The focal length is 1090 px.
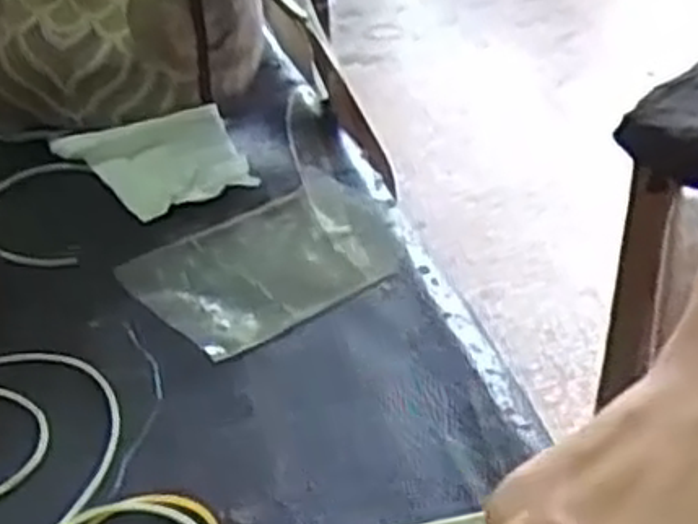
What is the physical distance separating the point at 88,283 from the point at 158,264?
0.099ft

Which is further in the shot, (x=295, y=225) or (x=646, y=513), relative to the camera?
(x=295, y=225)

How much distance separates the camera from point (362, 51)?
8.395 ft

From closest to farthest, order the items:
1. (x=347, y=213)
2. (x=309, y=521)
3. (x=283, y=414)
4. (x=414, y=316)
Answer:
(x=309, y=521)
(x=283, y=414)
(x=414, y=316)
(x=347, y=213)

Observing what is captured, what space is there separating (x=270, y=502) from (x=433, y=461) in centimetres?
5.4

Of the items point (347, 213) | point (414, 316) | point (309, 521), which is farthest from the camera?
point (347, 213)

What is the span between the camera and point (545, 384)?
149.3 cm

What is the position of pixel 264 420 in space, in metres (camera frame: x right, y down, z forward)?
(-0.029, 0.054, 0.370)

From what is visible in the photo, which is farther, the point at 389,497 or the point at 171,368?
the point at 171,368

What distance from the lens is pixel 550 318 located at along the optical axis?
5.383 feet

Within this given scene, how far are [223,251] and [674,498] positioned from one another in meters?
0.283

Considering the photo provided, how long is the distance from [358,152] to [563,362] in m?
1.070

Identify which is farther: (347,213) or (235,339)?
(347,213)

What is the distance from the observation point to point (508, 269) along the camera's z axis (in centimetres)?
174.5

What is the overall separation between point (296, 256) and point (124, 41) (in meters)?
0.124

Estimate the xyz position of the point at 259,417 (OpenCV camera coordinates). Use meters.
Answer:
(-0.031, 0.053, 0.372)

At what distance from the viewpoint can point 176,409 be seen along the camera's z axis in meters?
0.374

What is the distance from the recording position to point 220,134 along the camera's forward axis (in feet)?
1.660

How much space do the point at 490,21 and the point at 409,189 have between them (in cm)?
83.3

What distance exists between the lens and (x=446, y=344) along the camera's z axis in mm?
403

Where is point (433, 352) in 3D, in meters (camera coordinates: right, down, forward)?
(0.030, 0.033, 0.400)

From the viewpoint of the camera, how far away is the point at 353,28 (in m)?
2.693

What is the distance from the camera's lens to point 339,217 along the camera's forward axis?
0.472m
